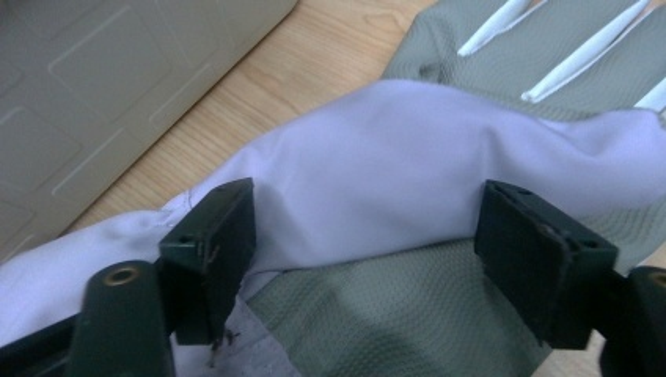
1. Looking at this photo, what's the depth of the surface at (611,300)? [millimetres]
about 62 millimetres
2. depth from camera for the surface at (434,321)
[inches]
about 3.6 inches
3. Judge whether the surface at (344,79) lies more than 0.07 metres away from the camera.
yes
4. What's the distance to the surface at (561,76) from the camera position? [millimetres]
about 126 millimetres
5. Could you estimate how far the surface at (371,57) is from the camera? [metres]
about 0.152 metres
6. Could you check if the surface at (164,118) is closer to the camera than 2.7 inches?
no
